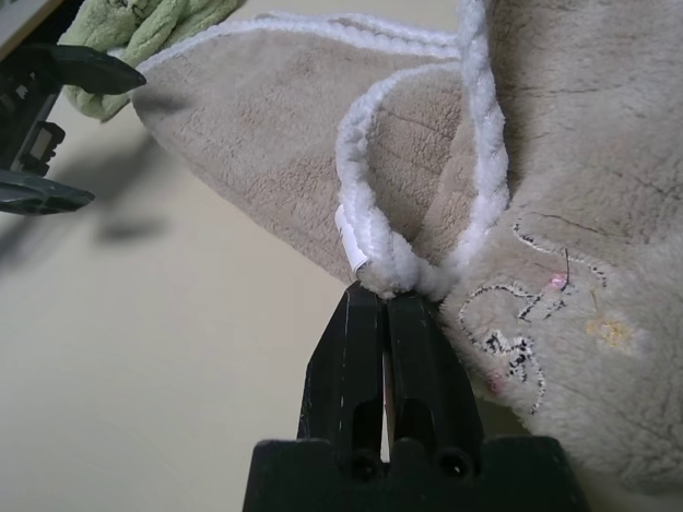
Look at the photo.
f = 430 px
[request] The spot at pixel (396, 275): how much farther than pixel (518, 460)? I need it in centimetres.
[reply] 5.1
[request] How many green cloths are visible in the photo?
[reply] One
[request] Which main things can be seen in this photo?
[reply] A beige fluffy cloth with white edging, a green cloth, black grippers and a pale tabletop
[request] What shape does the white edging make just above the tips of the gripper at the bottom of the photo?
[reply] It curves into a U-shaped loop.
